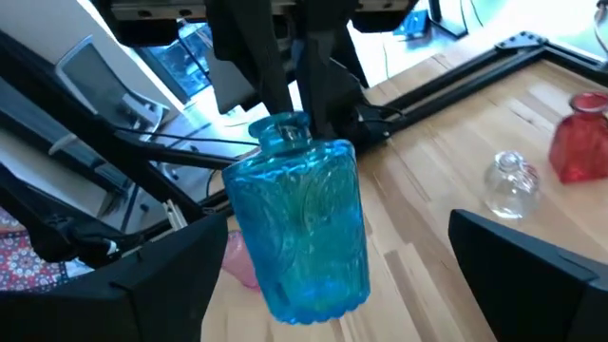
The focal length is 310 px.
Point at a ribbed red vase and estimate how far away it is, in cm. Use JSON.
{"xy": [579, 145], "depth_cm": 36.2}
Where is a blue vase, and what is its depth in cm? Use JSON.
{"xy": [292, 185], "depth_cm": 13.1}
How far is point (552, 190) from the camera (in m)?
0.396
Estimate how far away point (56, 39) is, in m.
2.587
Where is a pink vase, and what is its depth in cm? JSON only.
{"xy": [237, 264], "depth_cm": 45.4}
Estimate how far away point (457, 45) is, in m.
0.680
